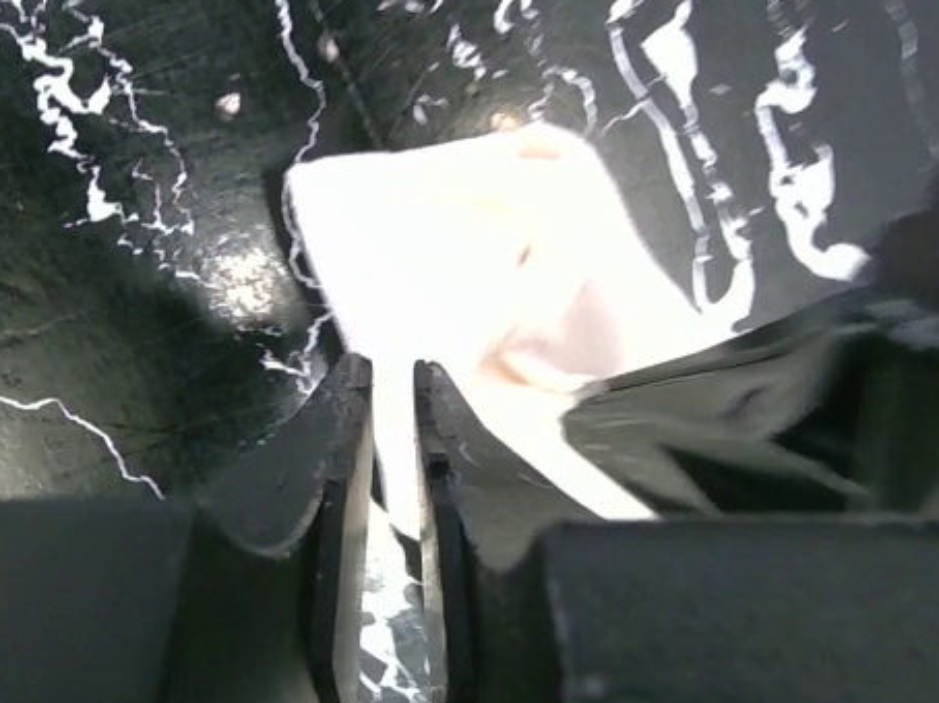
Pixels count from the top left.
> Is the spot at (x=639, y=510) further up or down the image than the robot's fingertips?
down
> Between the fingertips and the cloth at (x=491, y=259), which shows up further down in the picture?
the fingertips
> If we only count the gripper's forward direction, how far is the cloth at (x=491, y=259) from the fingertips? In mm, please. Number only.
38
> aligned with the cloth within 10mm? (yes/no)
no
